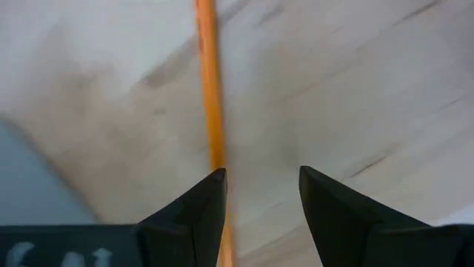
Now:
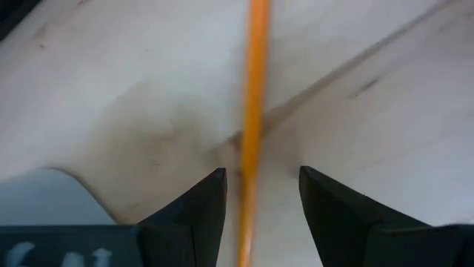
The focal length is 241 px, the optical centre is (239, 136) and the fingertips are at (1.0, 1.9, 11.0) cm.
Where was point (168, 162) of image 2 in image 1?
[91, 105]
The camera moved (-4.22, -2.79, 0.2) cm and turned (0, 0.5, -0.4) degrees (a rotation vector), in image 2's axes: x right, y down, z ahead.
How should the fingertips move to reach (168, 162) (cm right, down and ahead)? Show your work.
Same point in image 1: (91, 105)
Lens distortion: small
Without the rotation = (91, 105) rotated by (0, -0.5, 0.4) degrees = (88, 104)
Parallax in x = 88 - 168 = -80 px
Pixels from centre = 88 - 239 = -151 px
Depth = (focal length * move right - pixels from centre * move ahead) / parallax = (241 * (-4.22) - (-151) * 0.2) / (-80) = (-1017.02 - (-30.2)) / (-80) = -986.82 / (-80) = 12.3 cm
Right of the camera = (x - centre x) * depth / focal length = (168 - 239) * 12.3 / 241 = -3.6 cm
Down from the camera = (y - centre y) * depth / focal length = (162 - 136) * 12.3 / 241 = 1.3 cm
Offset = (right, down, depth) - fingertips = (-3.6, 1.3, 12.3) - (1.0, 1.9, 11.0) = (-4.6, -0.6, 1.3) cm
Would the fingertips close on that exact spot? no
